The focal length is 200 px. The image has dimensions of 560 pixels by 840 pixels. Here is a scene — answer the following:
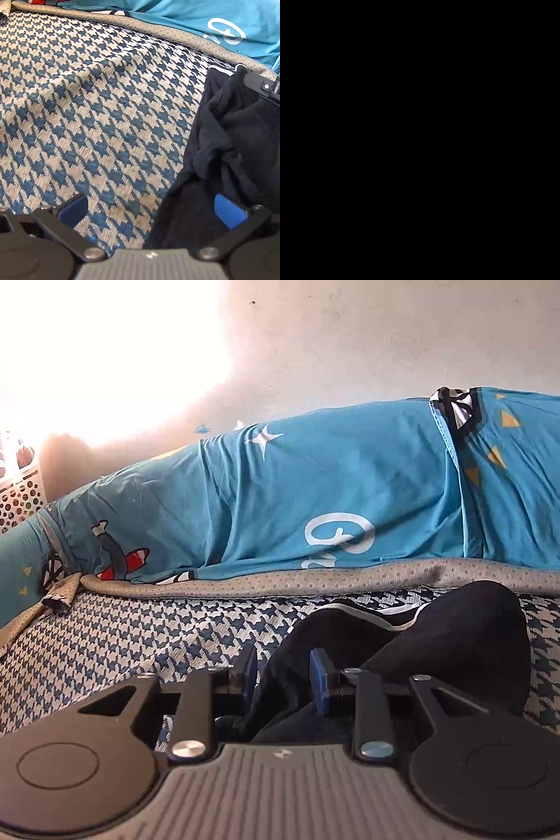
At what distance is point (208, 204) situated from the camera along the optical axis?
6.87 inches

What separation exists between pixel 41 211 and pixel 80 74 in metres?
0.178

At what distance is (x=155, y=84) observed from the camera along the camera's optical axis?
25.0cm

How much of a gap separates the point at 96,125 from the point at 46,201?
0.093 meters

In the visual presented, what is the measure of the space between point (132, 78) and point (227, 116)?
12.9cm

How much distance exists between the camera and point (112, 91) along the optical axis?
23.1 cm

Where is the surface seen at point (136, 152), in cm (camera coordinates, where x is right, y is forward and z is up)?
(-0.4, 19.8, -1.3)

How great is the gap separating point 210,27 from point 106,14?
0.195 m

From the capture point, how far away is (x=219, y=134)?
0.648ft

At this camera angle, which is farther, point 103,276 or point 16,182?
point 16,182

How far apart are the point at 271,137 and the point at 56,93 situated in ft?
0.919

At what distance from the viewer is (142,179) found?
0.609ft

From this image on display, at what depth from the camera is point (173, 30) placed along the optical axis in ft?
1.011

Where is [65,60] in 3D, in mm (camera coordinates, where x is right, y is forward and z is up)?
(-103, 240, 110)

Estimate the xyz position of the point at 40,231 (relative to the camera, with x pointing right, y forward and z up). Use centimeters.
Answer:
(-4.9, 7.9, -4.4)

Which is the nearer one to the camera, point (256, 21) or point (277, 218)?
point (277, 218)

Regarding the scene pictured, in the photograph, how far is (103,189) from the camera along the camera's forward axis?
0.172 m

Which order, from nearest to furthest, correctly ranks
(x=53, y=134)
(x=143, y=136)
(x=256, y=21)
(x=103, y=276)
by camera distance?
(x=103, y=276) < (x=53, y=134) < (x=143, y=136) < (x=256, y=21)

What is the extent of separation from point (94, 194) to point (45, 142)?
0.074 metres

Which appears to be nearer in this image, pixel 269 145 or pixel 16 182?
pixel 16 182

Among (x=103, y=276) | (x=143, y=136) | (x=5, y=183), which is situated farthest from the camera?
(x=143, y=136)

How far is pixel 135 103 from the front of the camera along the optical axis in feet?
0.749

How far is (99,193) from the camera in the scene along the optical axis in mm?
170
